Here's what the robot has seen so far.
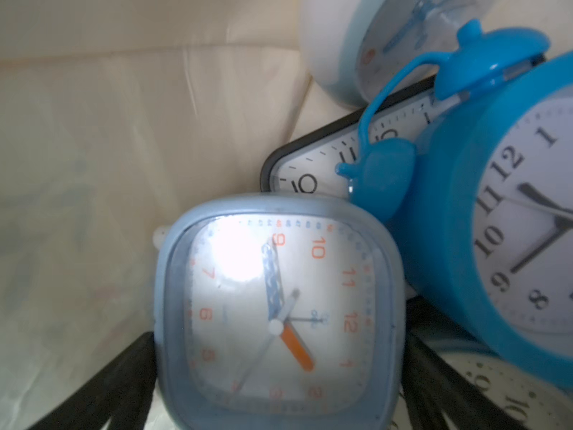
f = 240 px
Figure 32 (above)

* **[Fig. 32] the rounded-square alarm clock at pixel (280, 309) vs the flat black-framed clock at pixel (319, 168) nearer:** the rounded-square alarm clock
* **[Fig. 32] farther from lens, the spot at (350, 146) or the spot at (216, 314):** the spot at (350, 146)
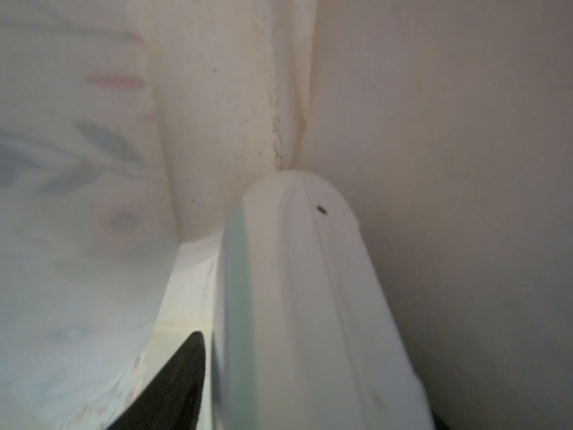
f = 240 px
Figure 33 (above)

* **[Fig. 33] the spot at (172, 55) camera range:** 6.7 cm
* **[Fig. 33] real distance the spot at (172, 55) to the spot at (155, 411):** 8.9 cm
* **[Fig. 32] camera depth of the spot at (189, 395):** 9.2 cm
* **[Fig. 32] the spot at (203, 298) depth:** 9.5 cm
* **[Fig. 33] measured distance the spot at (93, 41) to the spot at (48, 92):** 1.7 cm
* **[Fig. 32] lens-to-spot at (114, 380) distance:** 7.0 cm
